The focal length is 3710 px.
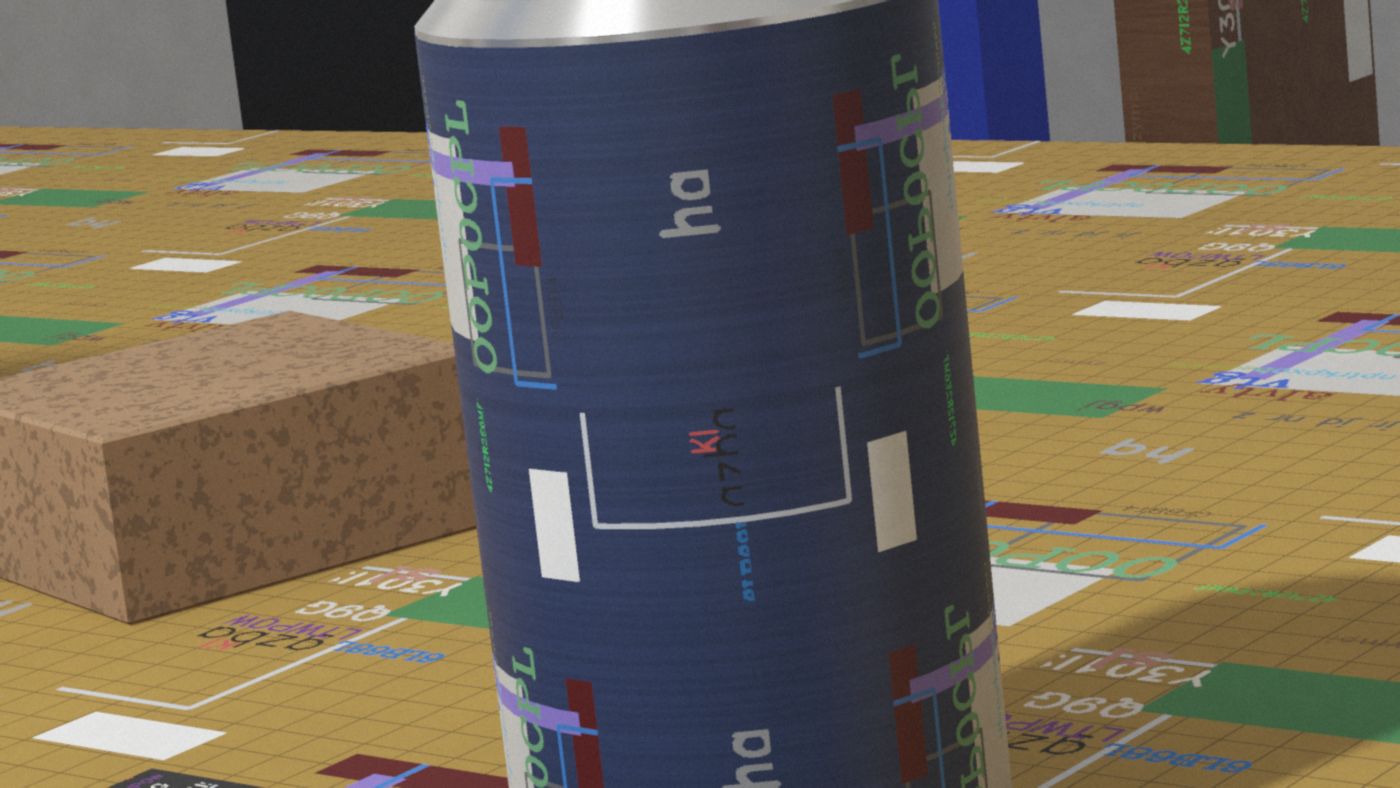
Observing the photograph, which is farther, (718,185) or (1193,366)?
(1193,366)

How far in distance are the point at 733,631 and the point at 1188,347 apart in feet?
1.120

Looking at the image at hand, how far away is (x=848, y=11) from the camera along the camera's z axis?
17.47 inches

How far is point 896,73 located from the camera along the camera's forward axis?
451 millimetres

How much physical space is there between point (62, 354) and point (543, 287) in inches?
18.66

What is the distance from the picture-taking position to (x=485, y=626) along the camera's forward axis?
628 millimetres

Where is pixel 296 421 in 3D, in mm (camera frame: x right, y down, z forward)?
(-73, 5, 667)

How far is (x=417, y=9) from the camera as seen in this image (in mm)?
2693

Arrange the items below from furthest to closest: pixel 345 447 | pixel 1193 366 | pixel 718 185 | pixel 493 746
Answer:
pixel 1193 366 > pixel 345 447 > pixel 493 746 > pixel 718 185

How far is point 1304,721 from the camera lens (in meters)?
0.533

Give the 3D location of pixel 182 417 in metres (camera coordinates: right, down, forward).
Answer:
(-0.091, 0.004, 0.655)

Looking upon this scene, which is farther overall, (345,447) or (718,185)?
(345,447)

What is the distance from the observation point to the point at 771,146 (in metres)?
0.441

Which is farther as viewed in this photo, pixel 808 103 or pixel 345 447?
pixel 345 447

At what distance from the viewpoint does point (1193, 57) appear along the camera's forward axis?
2.133 m

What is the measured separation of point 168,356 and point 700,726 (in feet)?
0.911

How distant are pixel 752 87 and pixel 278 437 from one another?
24.4cm

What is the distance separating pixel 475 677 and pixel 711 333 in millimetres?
167

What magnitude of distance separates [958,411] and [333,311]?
1.543ft

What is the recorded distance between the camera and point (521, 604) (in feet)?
1.531

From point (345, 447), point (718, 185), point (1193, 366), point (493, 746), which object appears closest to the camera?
point (718, 185)

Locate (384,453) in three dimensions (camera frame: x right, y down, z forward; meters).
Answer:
(-0.058, 0.011, 0.678)

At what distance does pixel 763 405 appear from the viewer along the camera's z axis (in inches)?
17.60
